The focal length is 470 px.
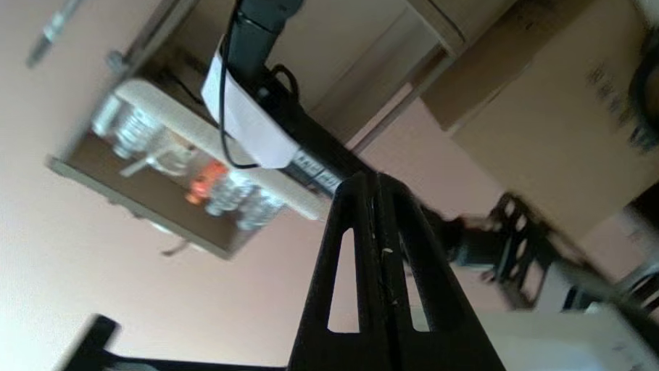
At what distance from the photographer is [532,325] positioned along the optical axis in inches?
18.07

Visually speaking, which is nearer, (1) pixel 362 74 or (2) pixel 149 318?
(1) pixel 362 74

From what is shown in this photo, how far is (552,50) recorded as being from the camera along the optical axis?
2.879ft

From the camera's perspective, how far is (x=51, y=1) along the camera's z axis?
1.23 metres

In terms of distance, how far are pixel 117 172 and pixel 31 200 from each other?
0.65 m

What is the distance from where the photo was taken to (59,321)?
1687 mm

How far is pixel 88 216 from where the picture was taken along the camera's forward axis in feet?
4.83

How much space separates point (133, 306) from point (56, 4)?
98.9 cm

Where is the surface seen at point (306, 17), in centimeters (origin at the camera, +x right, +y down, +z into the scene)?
(-5.2, -37.8, 108.5)

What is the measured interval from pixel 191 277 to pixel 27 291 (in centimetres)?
57.1

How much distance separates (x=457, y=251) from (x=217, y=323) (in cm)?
124.7

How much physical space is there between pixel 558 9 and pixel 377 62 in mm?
399

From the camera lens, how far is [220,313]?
168.0 centimetres

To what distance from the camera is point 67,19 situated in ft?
3.98

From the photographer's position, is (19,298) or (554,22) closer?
(554,22)

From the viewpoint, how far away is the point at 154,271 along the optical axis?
1596 millimetres

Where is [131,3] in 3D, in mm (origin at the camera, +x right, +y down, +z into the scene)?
(-513, -471, 1250)

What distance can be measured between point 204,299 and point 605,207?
1.27m

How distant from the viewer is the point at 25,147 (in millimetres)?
1390

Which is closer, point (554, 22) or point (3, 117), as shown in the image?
point (554, 22)

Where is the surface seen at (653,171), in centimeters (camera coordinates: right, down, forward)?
(71.3, -3.0, 103.2)
